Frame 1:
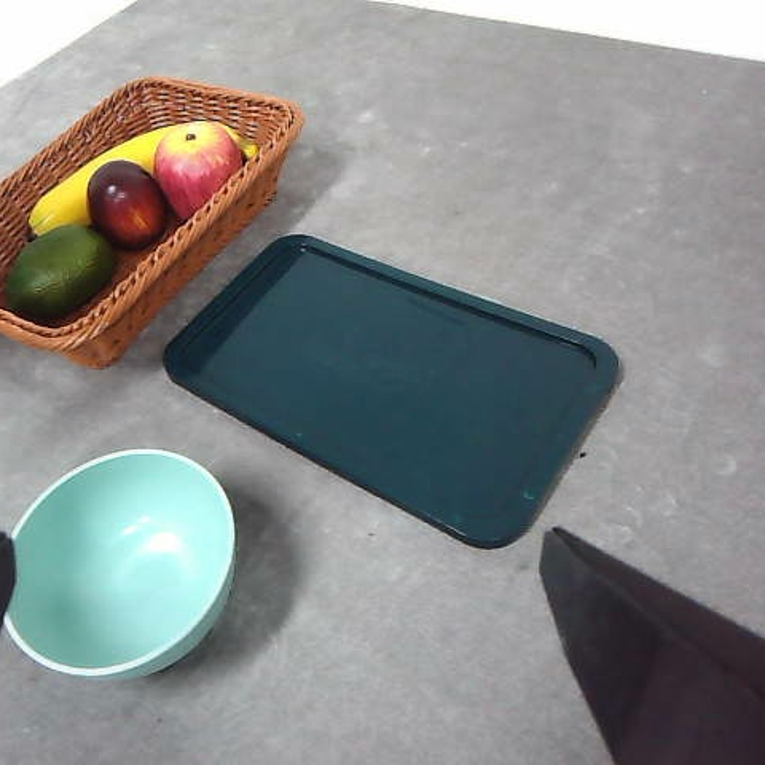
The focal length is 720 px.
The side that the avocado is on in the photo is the left.
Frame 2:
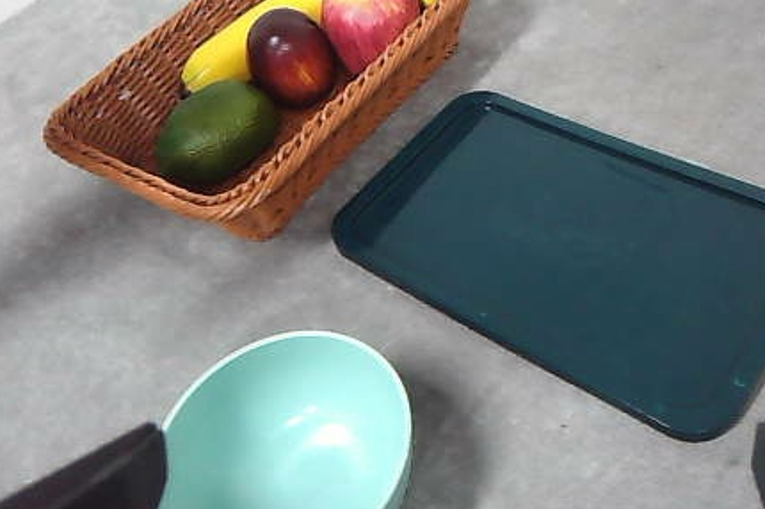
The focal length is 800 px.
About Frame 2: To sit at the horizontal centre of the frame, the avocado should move right.
